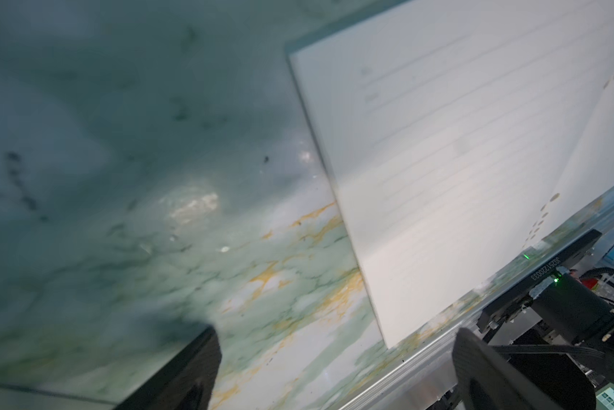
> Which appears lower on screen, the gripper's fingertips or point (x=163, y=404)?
point (x=163, y=404)
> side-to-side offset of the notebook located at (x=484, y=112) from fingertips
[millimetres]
55 millimetres right
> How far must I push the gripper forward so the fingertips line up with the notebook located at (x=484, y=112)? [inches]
1.2 inches
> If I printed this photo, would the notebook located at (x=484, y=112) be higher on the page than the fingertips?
yes
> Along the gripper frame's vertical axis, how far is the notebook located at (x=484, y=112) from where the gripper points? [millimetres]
76 millimetres up
